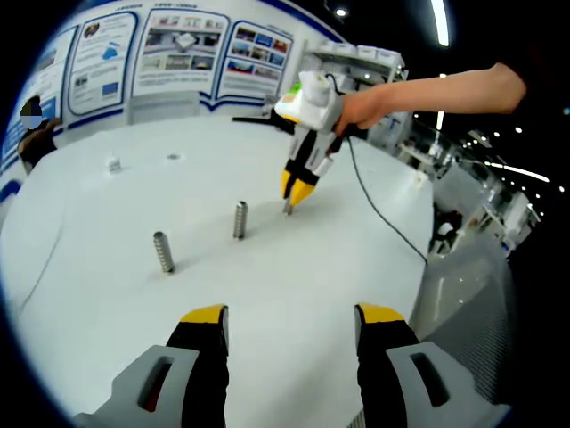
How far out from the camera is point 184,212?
27.0 centimetres

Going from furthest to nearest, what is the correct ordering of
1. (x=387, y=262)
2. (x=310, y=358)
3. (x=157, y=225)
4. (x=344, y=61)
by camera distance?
(x=344, y=61) > (x=387, y=262) > (x=157, y=225) > (x=310, y=358)

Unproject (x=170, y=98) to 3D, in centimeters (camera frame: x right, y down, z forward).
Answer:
(-60.8, -61.8, 69.0)

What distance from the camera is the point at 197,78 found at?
1461mm

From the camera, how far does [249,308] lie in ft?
0.601

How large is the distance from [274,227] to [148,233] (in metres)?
0.197

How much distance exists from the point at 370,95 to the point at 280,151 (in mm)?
421

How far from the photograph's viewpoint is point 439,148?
3.911 metres

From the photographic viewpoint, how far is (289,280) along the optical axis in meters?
0.227

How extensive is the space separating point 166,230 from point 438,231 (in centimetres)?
110.6

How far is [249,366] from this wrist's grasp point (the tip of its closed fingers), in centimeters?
9.0

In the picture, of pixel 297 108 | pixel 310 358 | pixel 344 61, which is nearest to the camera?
pixel 310 358

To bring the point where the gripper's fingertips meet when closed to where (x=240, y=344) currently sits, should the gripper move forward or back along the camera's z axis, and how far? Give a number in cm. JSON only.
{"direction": "forward", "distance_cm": 3.3}

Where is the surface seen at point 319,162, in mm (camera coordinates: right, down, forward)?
(44, -79, 260)

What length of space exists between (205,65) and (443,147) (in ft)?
19.469

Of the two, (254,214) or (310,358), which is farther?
(254,214)

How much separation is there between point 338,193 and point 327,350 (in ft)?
1.208

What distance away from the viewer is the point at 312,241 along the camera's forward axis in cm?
29.5

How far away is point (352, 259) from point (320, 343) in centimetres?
15.2

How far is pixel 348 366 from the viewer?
0.148 m

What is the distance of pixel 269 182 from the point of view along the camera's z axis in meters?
0.416

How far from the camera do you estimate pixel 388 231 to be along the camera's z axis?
0.381 metres

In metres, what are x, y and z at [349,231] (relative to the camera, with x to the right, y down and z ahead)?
(0.115, 0.025, 0.342)

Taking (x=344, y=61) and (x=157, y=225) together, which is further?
(x=344, y=61)

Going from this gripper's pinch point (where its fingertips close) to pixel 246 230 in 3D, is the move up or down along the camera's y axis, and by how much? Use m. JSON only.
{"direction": "up", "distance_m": 0.040}

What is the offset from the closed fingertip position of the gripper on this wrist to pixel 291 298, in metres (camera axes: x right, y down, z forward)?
(0.001, 0.035, 0.091)

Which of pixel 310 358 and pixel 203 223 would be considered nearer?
pixel 310 358
